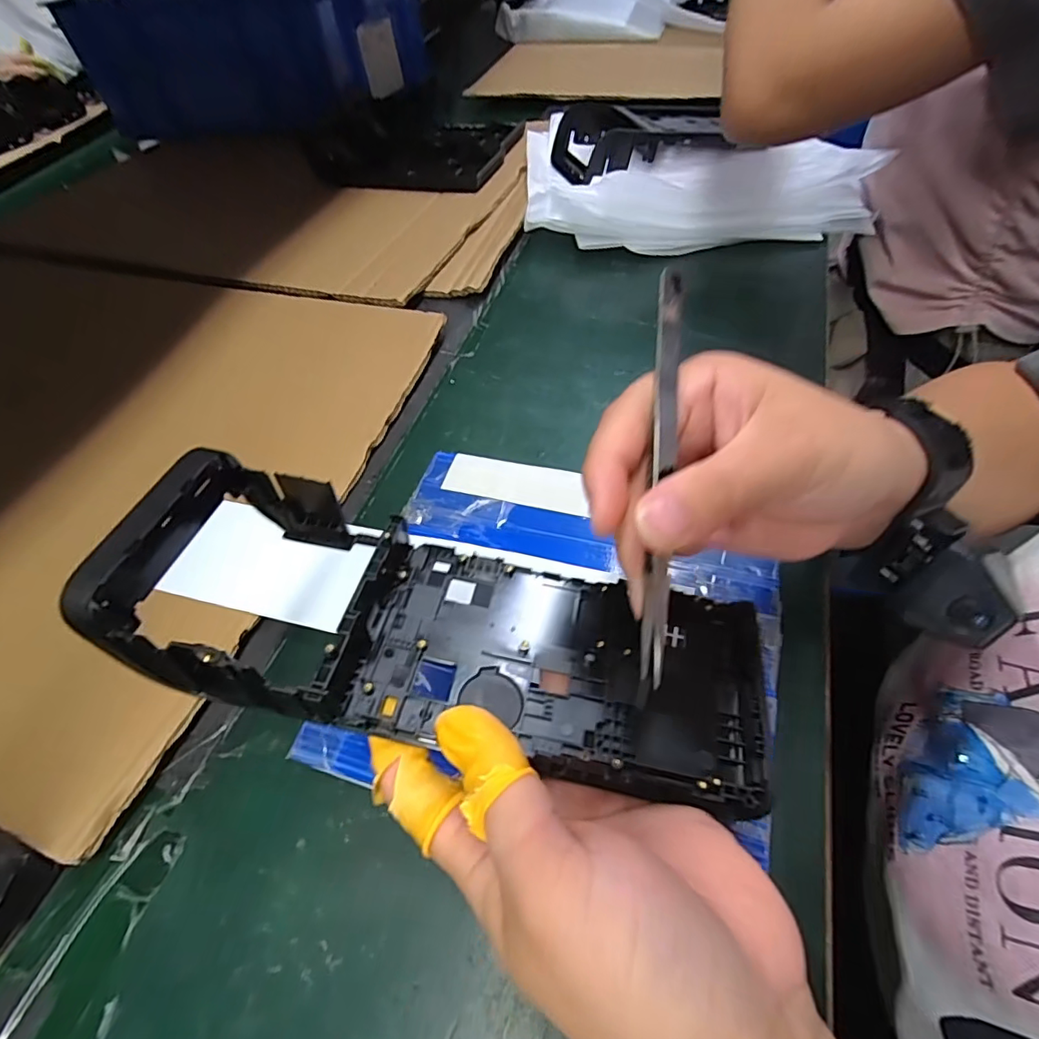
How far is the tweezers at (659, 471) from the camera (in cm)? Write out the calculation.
Opposite edges: (673, 267), (651, 691)
Physical span across the line of sight ≈ 13.4 cm
Span in pixels = √((673 - 651)² + (691 - 267)²) = 425 px
Focal length ≈ 520 px
Distance = focal length · physical span / span in pixels = 520 · 13.4 / 425 = 16.4 cm
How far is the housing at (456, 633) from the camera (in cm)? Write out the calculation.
Opposite edges: (88, 552), (766, 747)
Physical span across the line of sight ≈ 24.7 cm
Span in pixels = √((766 - 88)² + (747 - 552)²) = 705 px
Distance = focal length · physical span / span in pixels = 520 · 24.7 / 705 = 18.2 cm
